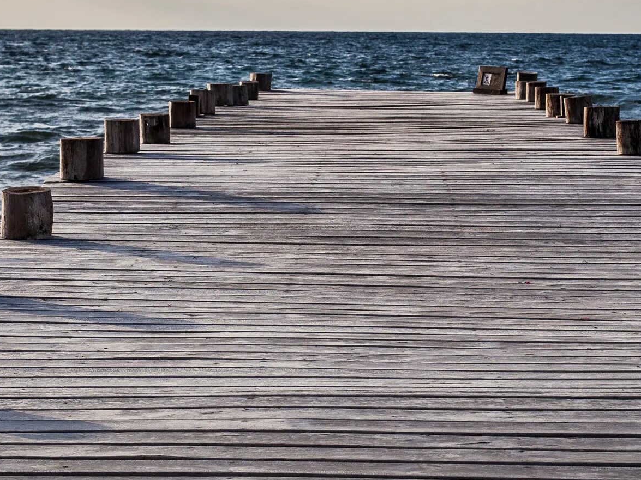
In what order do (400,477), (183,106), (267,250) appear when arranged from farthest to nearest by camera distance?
(183,106) > (267,250) > (400,477)

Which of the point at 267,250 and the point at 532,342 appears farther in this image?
the point at 267,250

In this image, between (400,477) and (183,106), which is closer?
(400,477)

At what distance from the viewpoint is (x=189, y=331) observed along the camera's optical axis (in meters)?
5.71

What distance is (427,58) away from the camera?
7318 centimetres

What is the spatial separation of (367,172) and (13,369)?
5997 millimetres

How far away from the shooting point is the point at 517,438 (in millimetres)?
4163

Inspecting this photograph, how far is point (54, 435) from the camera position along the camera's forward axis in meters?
4.26

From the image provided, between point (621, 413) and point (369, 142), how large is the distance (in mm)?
8717

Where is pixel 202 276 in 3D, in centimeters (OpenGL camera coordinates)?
(-73, -22, -689)

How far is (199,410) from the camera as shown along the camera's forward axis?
4.52 meters

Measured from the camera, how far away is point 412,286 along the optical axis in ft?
21.9

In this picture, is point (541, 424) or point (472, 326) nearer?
point (541, 424)

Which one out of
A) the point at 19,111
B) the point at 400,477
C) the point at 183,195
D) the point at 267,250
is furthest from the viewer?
the point at 19,111

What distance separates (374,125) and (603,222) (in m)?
6.71

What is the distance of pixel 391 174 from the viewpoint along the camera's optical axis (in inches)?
413

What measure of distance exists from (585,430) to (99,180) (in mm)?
6797

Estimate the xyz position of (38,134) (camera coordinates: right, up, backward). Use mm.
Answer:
(-7008, 2650, -27654)

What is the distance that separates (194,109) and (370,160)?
13.1 ft

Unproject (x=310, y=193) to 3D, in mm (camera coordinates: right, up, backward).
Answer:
(-87, 415, -9648)

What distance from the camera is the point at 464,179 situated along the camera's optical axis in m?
10.2

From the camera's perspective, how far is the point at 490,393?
4680 mm

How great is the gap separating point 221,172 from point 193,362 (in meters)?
5.70
